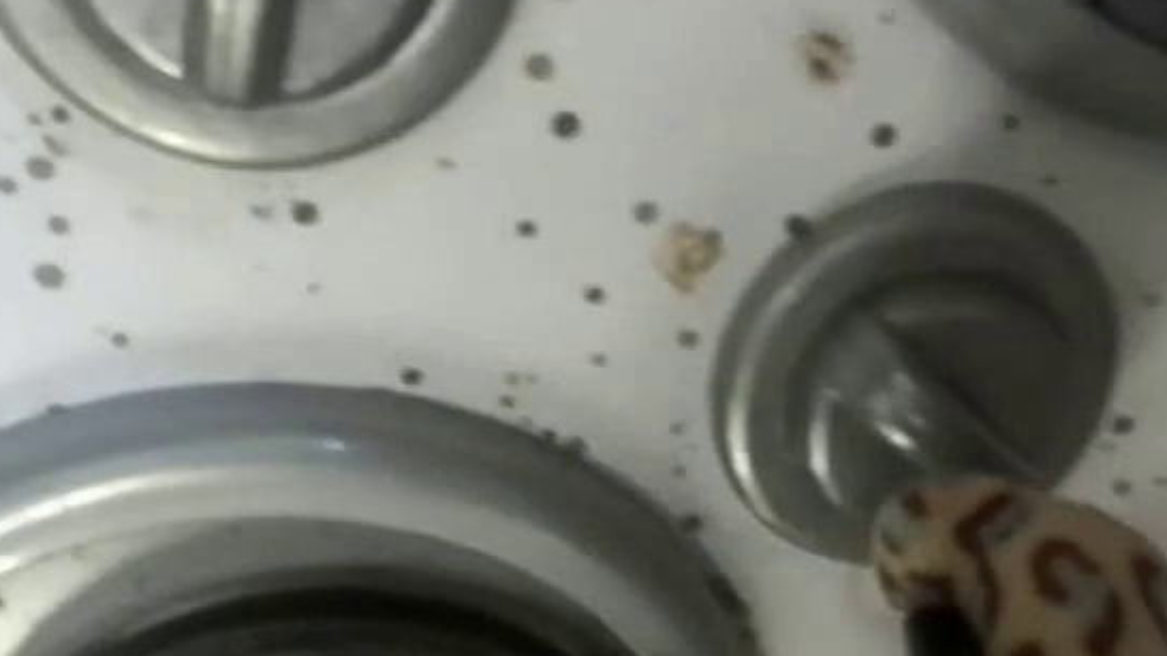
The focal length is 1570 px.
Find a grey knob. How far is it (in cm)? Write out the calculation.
Location: (915, 364)
Opposite edges: (716, 435), (1105, 284)
Span in the image = sqrt((1105 - 716)**2 + (435 - 284)**2) = 417 px
True span ~ 5.3 cm
Distance from the camera = focal length * true span / span in the image = 1570 * 5.3 / 417 = 20.0 cm
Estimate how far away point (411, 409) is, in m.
0.19
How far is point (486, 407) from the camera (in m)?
0.19
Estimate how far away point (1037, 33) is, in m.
0.17
